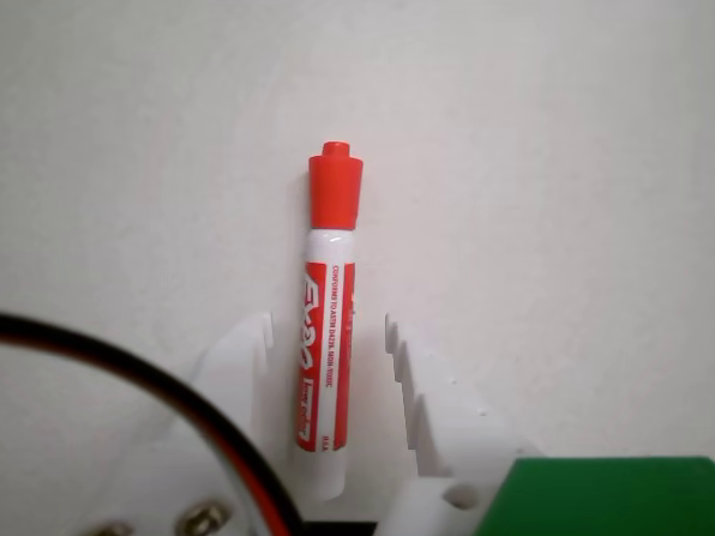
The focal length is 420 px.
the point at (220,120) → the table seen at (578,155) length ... 13.9 cm
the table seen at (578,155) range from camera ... 16.2 cm
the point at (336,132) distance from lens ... 16.0 cm
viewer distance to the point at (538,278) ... 16.6 cm
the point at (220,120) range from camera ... 15.9 cm
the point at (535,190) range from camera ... 16.3 cm
